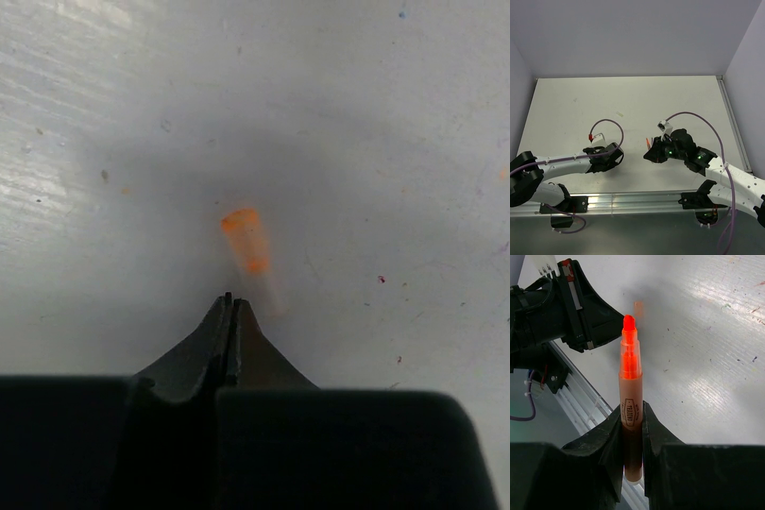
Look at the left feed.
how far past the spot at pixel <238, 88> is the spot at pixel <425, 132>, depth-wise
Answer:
~2.0cm
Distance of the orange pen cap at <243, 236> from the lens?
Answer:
~14.5cm
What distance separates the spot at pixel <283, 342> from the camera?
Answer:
~16.5cm
